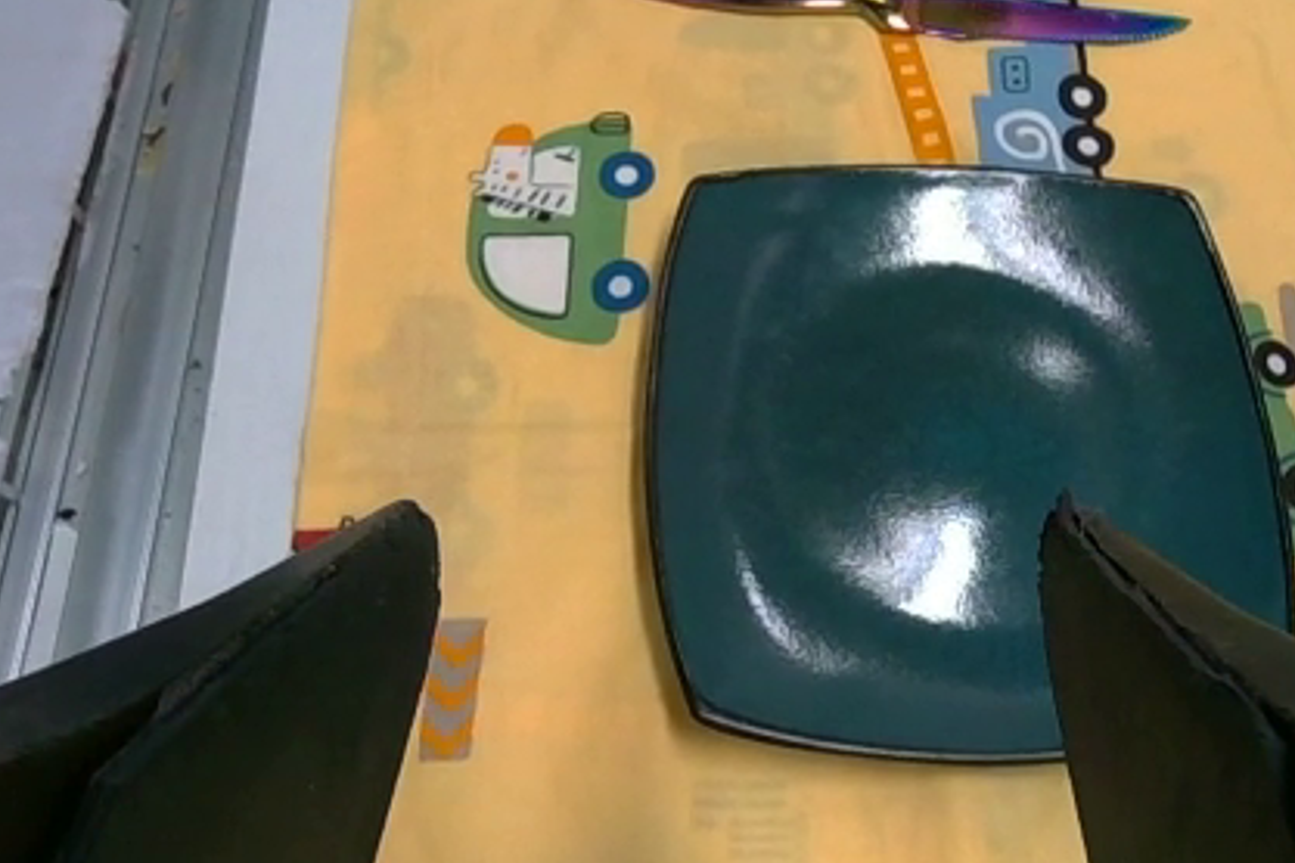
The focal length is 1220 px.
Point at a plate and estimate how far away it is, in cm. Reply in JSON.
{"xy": [961, 451], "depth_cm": 35.8}
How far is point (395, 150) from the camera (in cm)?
40.3
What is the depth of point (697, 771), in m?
0.328
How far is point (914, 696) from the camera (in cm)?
32.7
